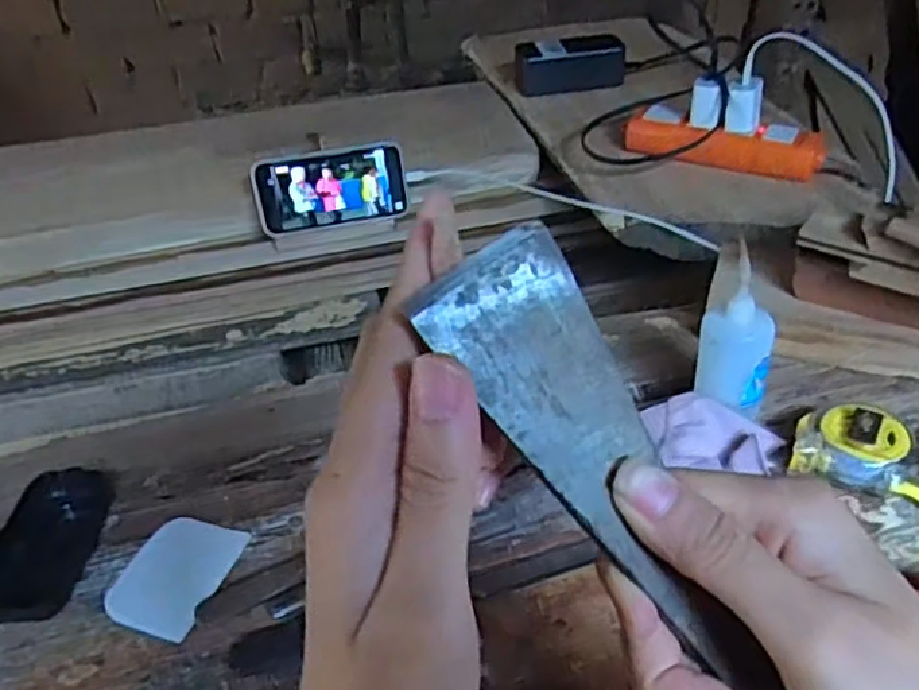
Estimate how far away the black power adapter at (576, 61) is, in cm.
101.1
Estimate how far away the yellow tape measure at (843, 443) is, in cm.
54.0
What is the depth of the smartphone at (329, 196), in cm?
84.0
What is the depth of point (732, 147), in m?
0.819
